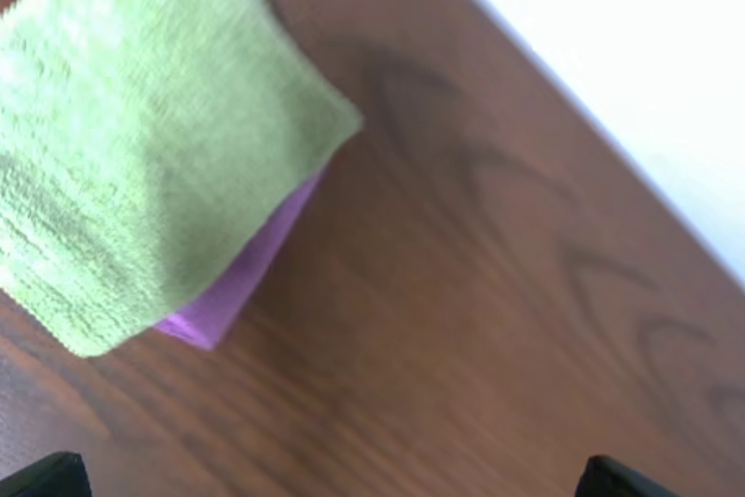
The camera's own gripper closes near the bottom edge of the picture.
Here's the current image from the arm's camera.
### How far should you strafe to line up with the purple cloth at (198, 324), in cm? Roughly is fine. Leave out the unit. Positive means right.
-6

### What's the approach-axis offset to the purple cloth from the fingertips, in cm? Roughly is fine. Leave out the unit.
15

